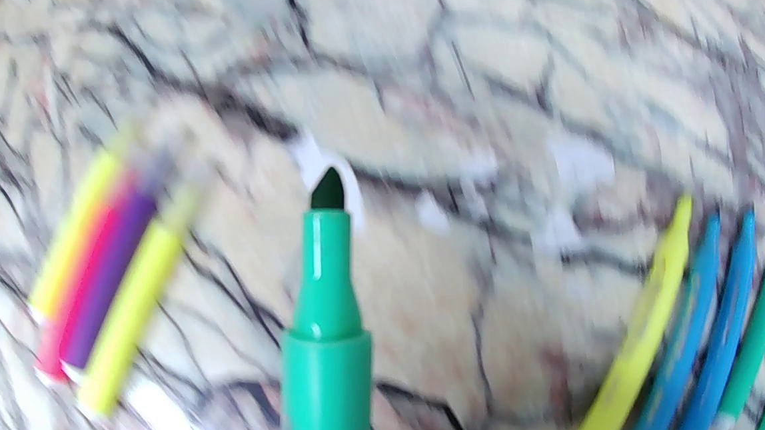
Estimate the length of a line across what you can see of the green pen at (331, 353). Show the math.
Physical span ≈ 1.2 cm
Endpoints: (282, 353), (371, 353)
Apparent span = 371 - 282 = 89 px
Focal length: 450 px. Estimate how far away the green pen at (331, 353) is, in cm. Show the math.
Depth = focal length * physical span / apparent span = 450 * 1.2 / 89 = 6.1 cm
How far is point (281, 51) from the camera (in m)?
0.231
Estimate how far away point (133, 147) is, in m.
0.220
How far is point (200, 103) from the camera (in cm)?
22.9
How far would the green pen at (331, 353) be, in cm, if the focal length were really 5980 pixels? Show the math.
Depth = focal length * physical span / apparent span = 5980 * 1.2 / 89 = 80.6 cm
